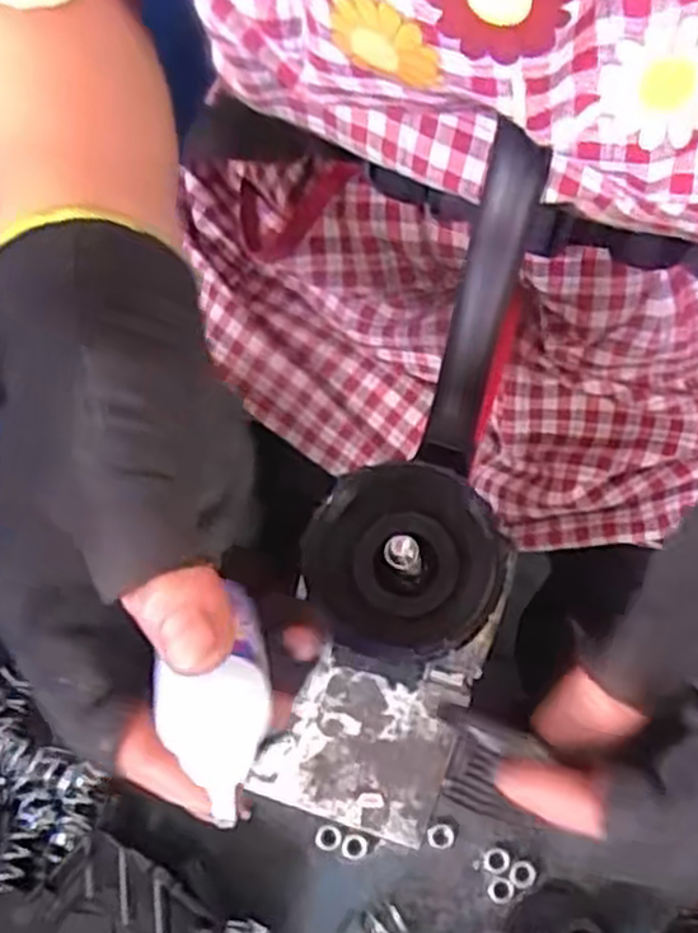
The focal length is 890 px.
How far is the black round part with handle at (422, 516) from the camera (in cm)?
31.0
